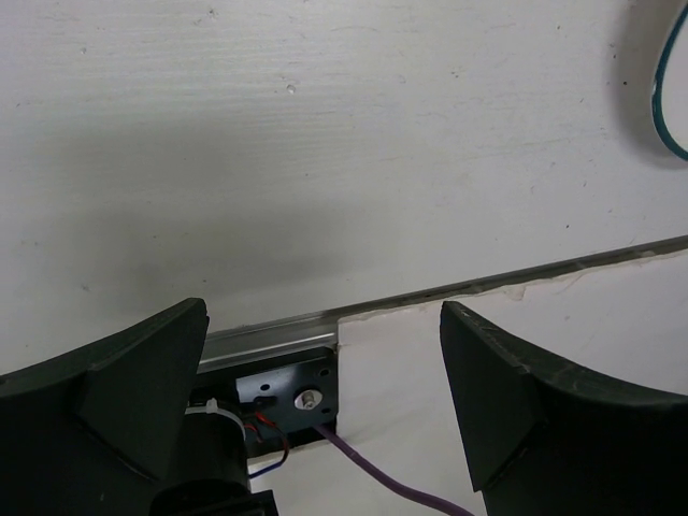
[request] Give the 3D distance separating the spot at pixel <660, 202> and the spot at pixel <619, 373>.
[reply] Roughly 20.1 cm in a straight line.
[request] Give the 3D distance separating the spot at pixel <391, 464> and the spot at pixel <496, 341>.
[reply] Roughly 32.9 cm in a straight line.
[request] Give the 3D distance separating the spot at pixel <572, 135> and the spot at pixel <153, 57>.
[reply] Roughly 22.8 cm in a straight line.
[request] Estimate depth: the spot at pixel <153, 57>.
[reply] Estimated at 16.5 cm.
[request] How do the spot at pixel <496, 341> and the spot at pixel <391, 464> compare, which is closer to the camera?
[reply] Should be the spot at pixel <496, 341>.
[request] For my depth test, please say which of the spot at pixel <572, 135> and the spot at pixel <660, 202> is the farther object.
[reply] The spot at pixel <660, 202> lies farther out.
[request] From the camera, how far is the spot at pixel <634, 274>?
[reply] Somewhere near 33.5 cm.
